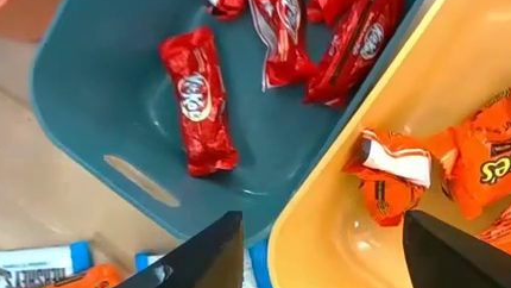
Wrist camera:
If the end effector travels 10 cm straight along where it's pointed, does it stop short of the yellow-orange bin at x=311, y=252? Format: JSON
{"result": false}

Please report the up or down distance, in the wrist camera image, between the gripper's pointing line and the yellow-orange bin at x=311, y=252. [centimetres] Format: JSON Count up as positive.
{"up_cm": -5.4}

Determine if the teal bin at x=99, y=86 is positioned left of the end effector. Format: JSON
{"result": true}

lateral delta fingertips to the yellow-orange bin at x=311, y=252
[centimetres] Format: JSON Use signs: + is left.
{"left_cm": 0.3}

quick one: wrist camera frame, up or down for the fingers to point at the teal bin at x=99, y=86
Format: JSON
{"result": "up"}

